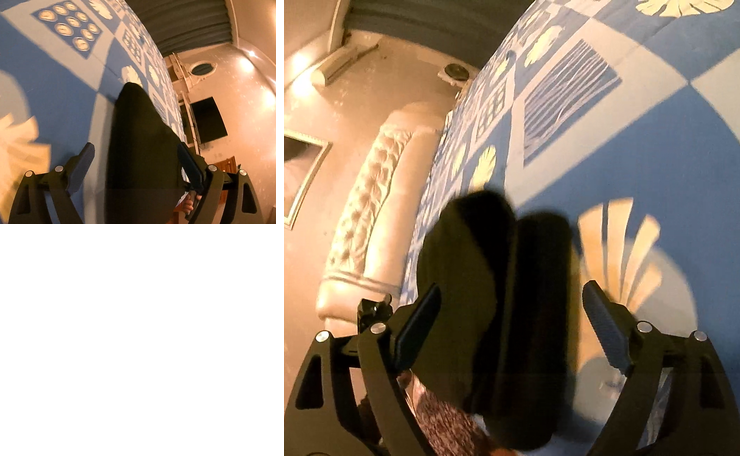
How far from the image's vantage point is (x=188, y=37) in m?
2.489

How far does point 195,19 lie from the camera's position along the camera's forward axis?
200.7cm

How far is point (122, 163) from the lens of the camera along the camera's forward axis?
0.154 meters

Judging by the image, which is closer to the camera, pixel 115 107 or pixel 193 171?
pixel 193 171

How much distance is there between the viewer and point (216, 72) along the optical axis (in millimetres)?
2347

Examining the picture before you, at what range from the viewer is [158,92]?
0.581 metres

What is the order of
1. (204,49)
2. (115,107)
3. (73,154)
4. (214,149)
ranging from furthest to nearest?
(204,49) → (214,149) → (115,107) → (73,154)

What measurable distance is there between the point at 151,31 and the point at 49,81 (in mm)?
2999

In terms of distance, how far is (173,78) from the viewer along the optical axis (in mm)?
2449

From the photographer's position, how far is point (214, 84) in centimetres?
225.6

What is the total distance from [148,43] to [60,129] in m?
0.980

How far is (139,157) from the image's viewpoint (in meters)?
0.167

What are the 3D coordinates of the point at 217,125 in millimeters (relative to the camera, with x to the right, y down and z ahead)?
(1322, 218, 1665)

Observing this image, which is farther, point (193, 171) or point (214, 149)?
point (214, 149)

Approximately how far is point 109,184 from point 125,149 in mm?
56

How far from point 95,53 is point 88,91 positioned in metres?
0.098

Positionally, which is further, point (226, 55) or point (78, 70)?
point (226, 55)

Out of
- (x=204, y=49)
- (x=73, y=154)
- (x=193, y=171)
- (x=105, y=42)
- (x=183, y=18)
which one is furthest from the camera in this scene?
(x=204, y=49)

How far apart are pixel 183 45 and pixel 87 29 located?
3252 millimetres

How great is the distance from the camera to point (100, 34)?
24.4 centimetres

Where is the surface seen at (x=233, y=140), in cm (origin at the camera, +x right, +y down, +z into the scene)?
(166.3, 48.7, 155.7)

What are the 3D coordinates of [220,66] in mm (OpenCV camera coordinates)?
(2080, -1145, 2352)

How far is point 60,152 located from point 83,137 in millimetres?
40
